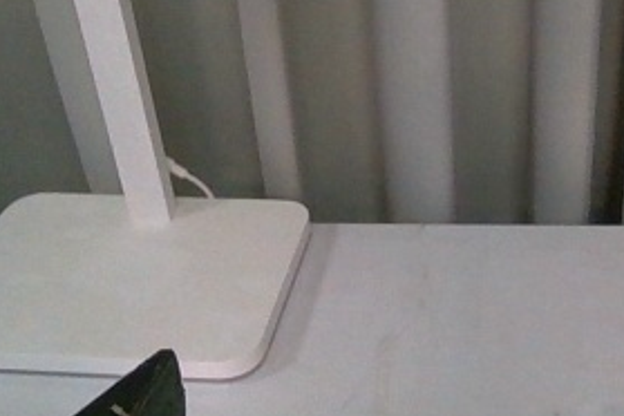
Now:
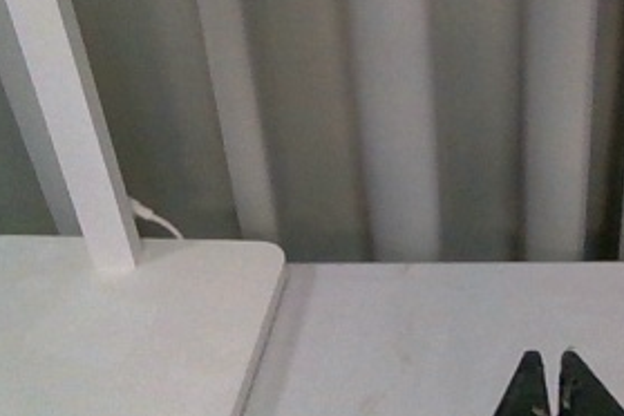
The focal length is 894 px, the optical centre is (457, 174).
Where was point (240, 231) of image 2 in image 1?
[266, 193]
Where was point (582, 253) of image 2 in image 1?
[587, 217]
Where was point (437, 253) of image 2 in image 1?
[450, 216]
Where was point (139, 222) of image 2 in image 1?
[174, 180]
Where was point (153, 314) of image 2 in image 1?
[186, 260]
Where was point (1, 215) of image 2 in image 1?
[39, 179]
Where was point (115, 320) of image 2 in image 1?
[151, 266]
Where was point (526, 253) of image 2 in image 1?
[534, 216]
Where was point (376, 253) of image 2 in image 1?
[393, 215]
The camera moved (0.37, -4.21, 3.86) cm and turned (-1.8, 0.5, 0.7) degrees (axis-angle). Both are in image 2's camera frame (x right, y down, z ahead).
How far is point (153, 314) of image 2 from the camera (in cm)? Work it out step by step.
Match in image 1: (186, 260)
Lens distortion: small
Corrected for the turn = (186, 260) rotated by (1.8, -0.5, -0.7) degrees = (179, 235)
Parallax in y = 235 - 314 = -79 px
Pixels from centre = 235 - 174 = 61 px
Depth = (focal length · move down - pixels from centre · move ahead) / parallax = (894 · (-4.21) - 61 · 3.86) / (-79) = (-3763.74 - 235.46) / (-79) = -3999.2 / (-79) = 50.6 cm
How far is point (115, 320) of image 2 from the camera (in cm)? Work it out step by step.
Match in image 1: (151, 266)
Lens distortion: small
Corrected for the turn = (151, 266) rotated by (1.8, -0.5, -0.7) degrees = (144, 242)
Parallax in y = 242 - 320 = -78 px
Pixels from centre = 242 - 174 = 68 px
Depth = (focal length · move down - pixels from centre · move ahead) / parallax = (894 · (-4.21) - 68 · 3.86) / (-78) = (-3763.74 - 262.48) / (-78) = -4026.22 / (-78) = 51.6 cm
